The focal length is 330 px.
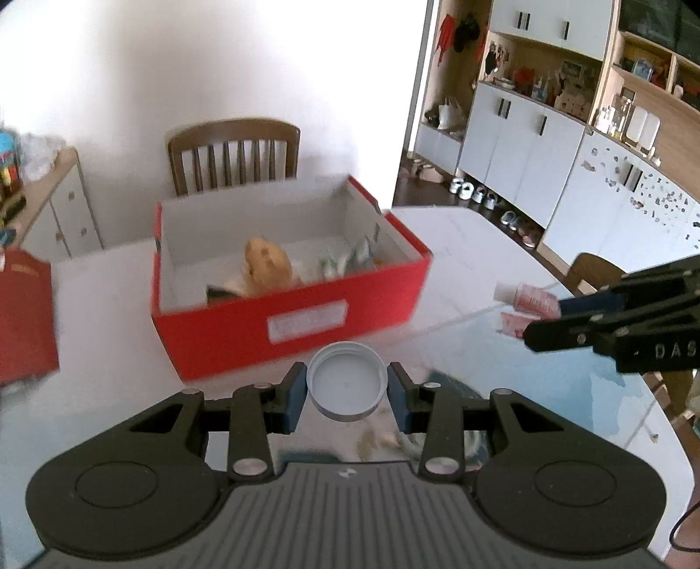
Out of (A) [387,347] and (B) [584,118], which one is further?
(B) [584,118]

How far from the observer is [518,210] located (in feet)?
7.300

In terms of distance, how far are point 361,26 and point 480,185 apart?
1.898 meters

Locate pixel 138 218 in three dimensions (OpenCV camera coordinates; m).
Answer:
(-0.772, -0.274, 1.024)

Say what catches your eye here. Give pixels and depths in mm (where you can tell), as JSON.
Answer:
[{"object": "round white plastic jar lid", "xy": [347, 380], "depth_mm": 152}, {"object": "wooden slatted chair", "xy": [235, 132], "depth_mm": 970}, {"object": "yellow-brown plush toy", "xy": [267, 262], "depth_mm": 357}, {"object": "table", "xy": [547, 381], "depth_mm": 355}, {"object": "open red cardboard box", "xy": [280, 280]}]

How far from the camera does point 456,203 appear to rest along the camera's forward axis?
2457 mm

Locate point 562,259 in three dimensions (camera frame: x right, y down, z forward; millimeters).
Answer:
(1466, -216, 1859)

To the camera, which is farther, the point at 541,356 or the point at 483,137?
the point at 483,137

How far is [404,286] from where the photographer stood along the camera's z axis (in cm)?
34.5

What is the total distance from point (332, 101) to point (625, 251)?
180.0cm

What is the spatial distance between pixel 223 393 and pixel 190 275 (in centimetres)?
19.6

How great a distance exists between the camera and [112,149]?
0.814 m

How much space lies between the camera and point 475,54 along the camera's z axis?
2.113 metres

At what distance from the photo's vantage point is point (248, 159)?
1.073m

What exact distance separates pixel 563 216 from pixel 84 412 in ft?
7.794

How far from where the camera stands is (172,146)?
880 millimetres

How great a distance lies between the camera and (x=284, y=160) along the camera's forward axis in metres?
1.082

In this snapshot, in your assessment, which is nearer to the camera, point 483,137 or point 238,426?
point 238,426
